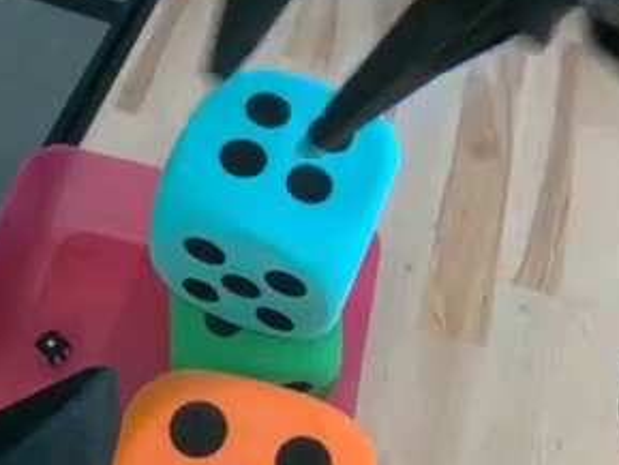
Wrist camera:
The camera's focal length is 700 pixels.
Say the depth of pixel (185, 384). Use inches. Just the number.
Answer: 8.2
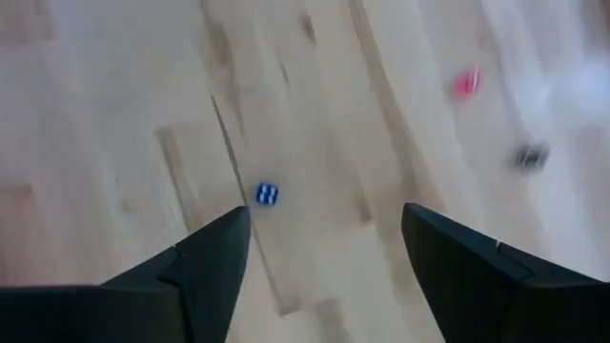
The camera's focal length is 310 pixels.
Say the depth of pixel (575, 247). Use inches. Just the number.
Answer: 10.0
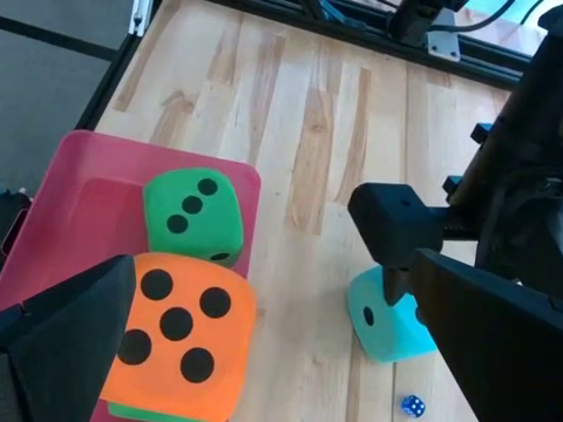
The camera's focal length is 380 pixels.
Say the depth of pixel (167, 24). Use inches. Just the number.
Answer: 20.1
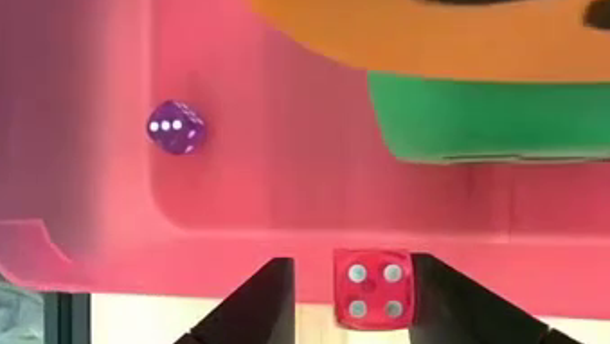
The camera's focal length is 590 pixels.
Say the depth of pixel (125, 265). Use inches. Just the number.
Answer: 7.3
